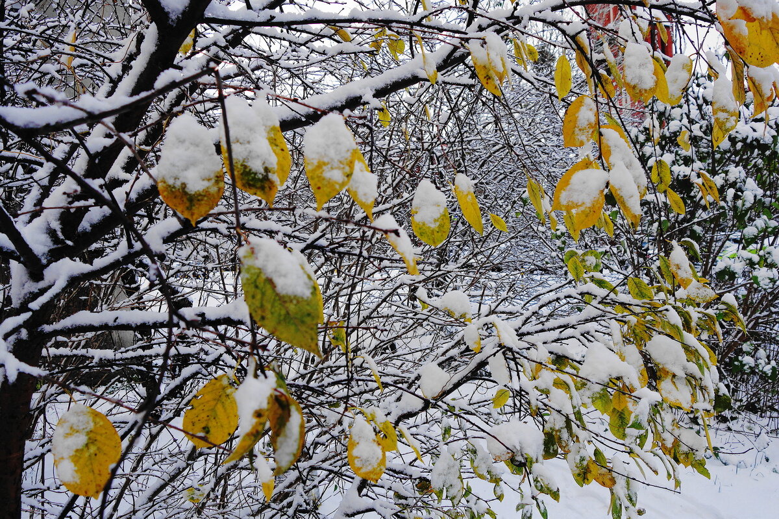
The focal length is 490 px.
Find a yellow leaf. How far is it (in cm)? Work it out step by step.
Position in the image: (282, 292)
Opposite edges: (252, 238), (318, 355)
Apparent span = √((318 - 252)² + (355 - 238)²) = 134 px
Real span ≈ 7.4 cm
Depth = focal length × real span / apparent span = 490 × 7.4 / 134 = 27.1 cm
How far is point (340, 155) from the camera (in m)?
0.315
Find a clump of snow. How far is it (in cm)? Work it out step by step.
Position in the image: (70, 440)
Opposite edges: (61, 480), (78, 404)
Apparent span = √((78 - 61)² + (480 - 404)²) = 78 px
Real span ≈ 5.6 cm
Depth = focal length × real span / apparent span = 490 × 5.6 / 78 = 35.2 cm
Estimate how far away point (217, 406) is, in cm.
39.5
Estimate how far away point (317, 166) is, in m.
0.311
